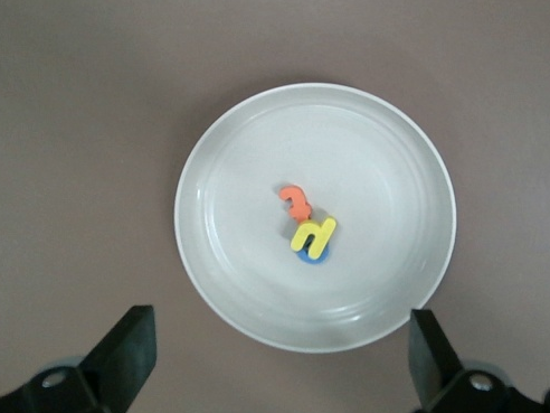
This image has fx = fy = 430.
The physical width of the beige plate seen at x=224, y=272 comes out to 20 centimetres.
From the lens, the beige plate seen at x=224, y=272 is about 33 centimetres away.
